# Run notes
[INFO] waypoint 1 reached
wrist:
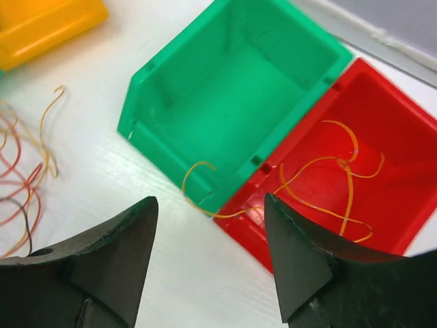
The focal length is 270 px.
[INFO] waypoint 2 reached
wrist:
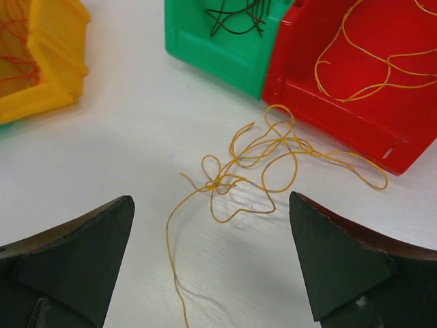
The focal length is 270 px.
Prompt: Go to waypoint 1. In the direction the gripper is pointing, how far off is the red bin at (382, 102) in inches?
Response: 4.2 inches

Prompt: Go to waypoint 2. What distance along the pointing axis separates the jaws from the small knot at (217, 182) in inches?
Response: 2.7 inches

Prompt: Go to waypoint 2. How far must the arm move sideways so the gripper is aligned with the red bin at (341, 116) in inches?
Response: right: 3.7 inches

